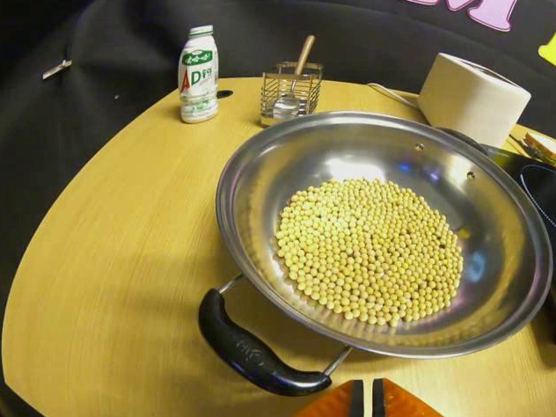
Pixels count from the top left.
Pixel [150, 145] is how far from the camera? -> 40.8 centimetres.
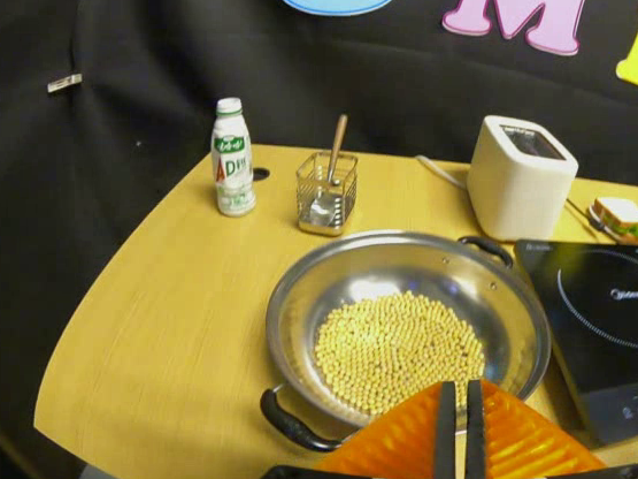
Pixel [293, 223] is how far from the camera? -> 58.8 centimetres.
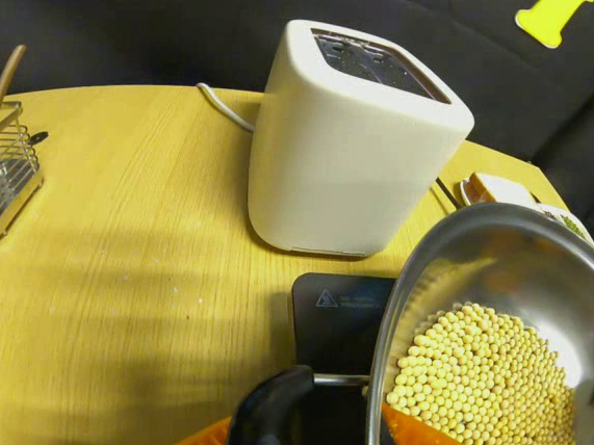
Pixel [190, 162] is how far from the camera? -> 33.4 centimetres.
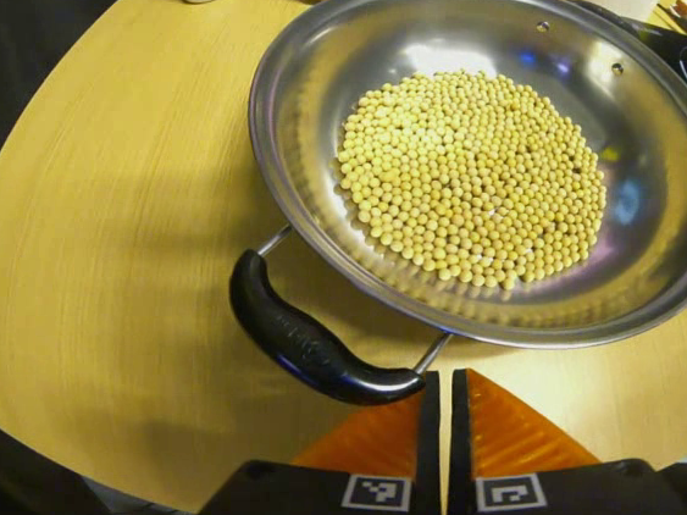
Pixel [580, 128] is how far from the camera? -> 22.1 centimetres.
